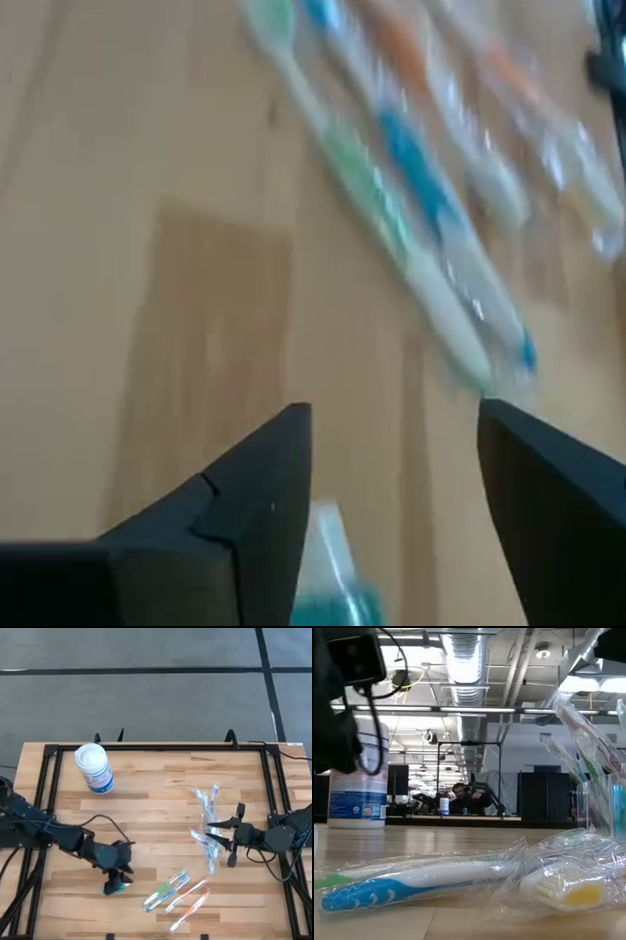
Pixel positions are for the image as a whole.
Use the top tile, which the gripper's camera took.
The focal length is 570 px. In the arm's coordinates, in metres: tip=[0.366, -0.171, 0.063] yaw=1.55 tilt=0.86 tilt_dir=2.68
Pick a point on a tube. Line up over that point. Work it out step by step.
Tube: pixel (332, 574)
Going straight down, the gripper lands at: (277, 467)
Gap right in the image ≈ 0.011 m
Gap up in the image ≈ -0.030 m
Image right, in the arm's axes = (cos(yaw), sin(yaw)) = (cos(1.55), sin(1.55)) = (0.021, 1.000)
Image up, in the arm's axes = (-sin(yaw), cos(yaw)) = (-1.000, 0.021)
Move = gap right × image right + gap up × image up = 0.011 × (0.021, 1.000) + (-0.030) × (-1.000, 0.021) = (0.030, 0.010) m
Goal = tip + move = (0.366, -0.171) + (0.030, 0.010) = (0.396, -0.161) m
Distance to move = √(0.030² + 0.010²) = 0.032 m
Lined up already (within 0.02 m)? 0.032 ≥ 0.02, so no
